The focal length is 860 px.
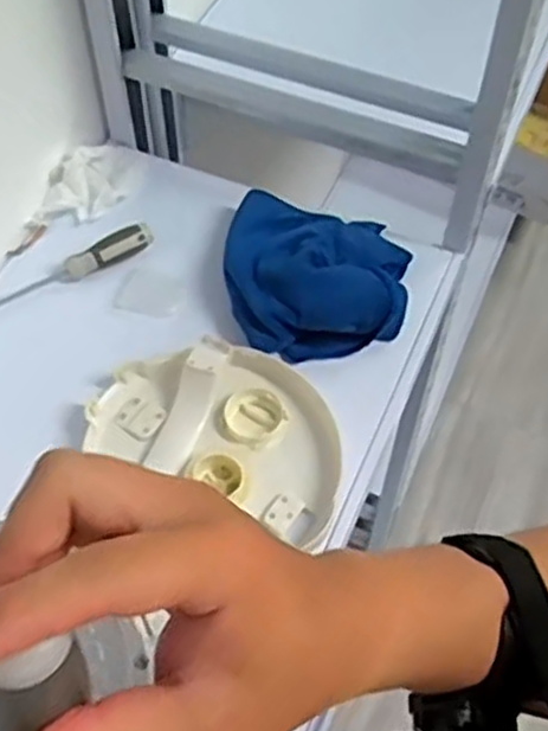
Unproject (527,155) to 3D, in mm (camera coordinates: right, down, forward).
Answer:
(575, -476, 1958)

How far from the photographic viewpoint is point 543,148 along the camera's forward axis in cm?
219.0

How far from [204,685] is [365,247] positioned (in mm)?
603

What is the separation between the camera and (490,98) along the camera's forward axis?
74.5 cm

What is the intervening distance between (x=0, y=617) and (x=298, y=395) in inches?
20.81

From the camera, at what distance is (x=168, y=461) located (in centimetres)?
69.6

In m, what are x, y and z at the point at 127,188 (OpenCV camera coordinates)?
(-0.151, -0.181, 0.881)

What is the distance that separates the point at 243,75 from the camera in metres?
0.875

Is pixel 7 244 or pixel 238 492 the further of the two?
pixel 7 244

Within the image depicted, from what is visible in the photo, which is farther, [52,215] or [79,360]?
[52,215]

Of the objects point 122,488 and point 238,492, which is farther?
point 238,492

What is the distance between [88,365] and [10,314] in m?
0.092

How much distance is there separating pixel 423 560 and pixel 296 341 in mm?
428

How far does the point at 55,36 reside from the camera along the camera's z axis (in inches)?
32.15

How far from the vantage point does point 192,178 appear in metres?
0.930

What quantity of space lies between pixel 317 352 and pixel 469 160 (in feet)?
0.729

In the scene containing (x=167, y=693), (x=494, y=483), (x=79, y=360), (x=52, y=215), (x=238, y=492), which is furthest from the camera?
(x=494, y=483)

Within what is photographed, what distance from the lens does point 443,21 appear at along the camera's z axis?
82.2 centimetres

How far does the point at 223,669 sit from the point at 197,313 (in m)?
0.577

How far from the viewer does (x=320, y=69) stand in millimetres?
858

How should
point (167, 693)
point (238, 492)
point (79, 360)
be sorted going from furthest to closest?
point (79, 360), point (238, 492), point (167, 693)

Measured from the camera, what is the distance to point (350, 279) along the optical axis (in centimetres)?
74.3

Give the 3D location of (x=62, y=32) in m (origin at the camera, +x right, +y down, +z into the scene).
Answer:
(-0.203, -0.319, 0.820)
